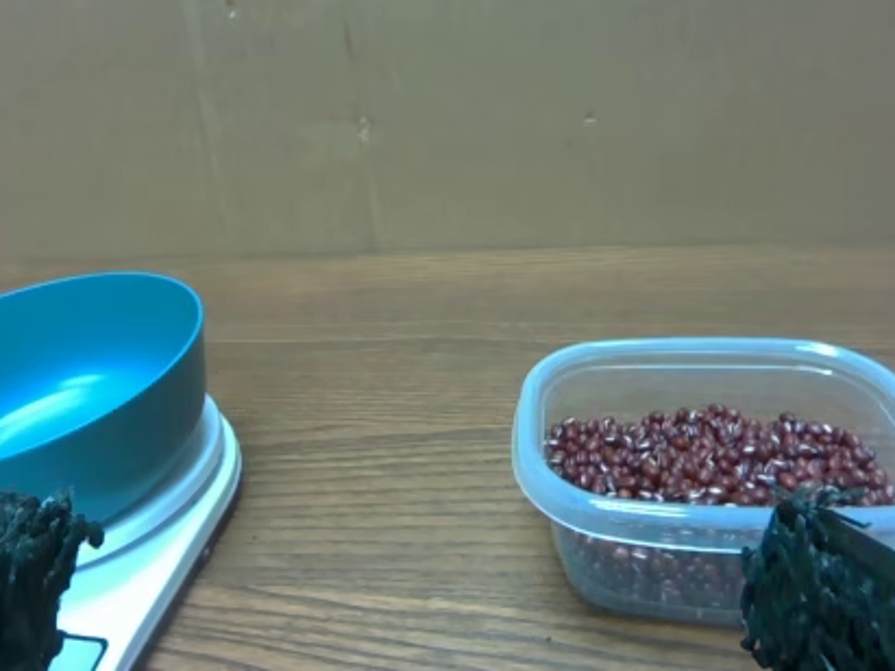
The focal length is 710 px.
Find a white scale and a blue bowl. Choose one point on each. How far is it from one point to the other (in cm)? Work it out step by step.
White scale: pixel (133, 571), depth ≈ 30.7 cm
Blue bowl: pixel (31, 397), depth ≈ 39.6 cm
Gap across the image ≈ 11.2 cm
Depth gap = 39.6 - 30.7 = 8.9 cm
Total distance = sqrt(gap across the image^2 + depth gap^2) = sqrt(11.2^2 + 8.9^2) = 14.3 cm
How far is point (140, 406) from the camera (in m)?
0.29
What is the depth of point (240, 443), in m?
0.42
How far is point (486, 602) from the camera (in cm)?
30.0
